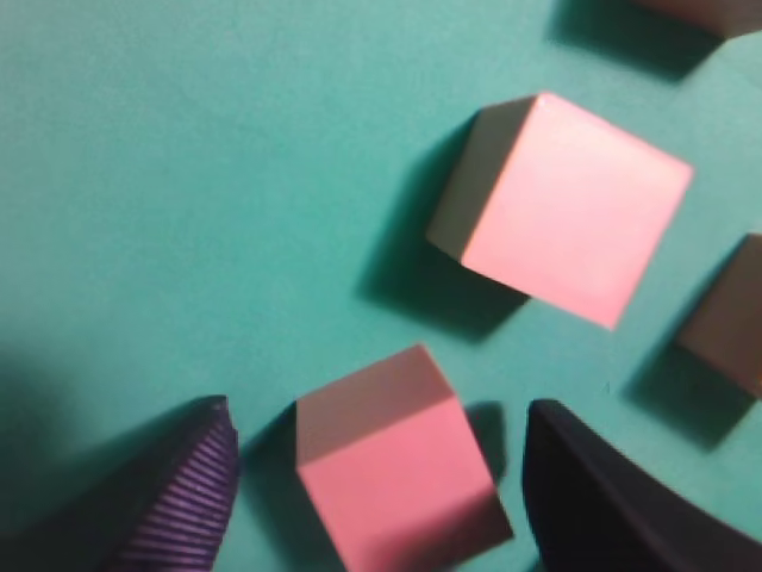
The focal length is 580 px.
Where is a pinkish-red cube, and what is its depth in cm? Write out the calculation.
Location: (398, 477)
Edge pixels: (314, 509), (474, 437)
Apparent size = √((474 - 314)² + (509 - 437)²) = 175 px
Real size ≈ 3.0 cm
Depth = focal length · real size / apparent size = 580 · 3.0 / 175 = 9.9 cm
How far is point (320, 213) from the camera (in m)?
0.121
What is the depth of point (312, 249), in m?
0.122
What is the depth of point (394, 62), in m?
0.118
